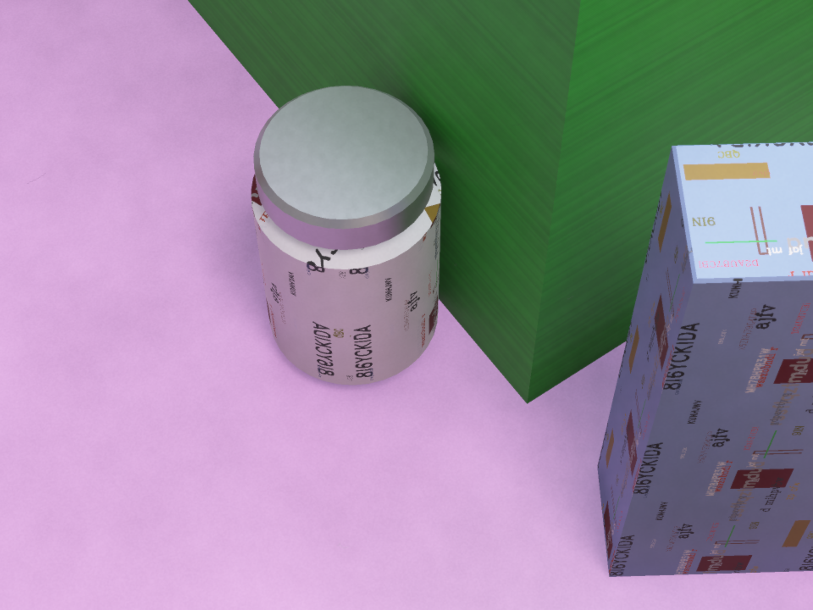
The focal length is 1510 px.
From the lens, the jar at <348, 233> is about 45.0 centimetres away.
Taking depth into account, the jar at <348, 233> and the spot at pixel <787, 104> are 14.5 centimetres apart.
The spot at pixel <390, 354> sits 51.1 centimetres from the camera.
The distance from the camera to the spot at pixel <364, 105> is 47.0 centimetres.
The distance between the camera and the spot at pixel <490, 69> comes out to 41.6 centimetres.
Straight-line distance, the spot at pixel <649, 173> to the spot at pixel <490, 69>: 6.4 centimetres.
Relative to the camera, the spot at pixel <697, 60> sits at a depth of 41.4 centimetres.
The direct distance between the spot at pixel <390, 354> and the spot at pixel <364, 105> works out to 8.9 centimetres.
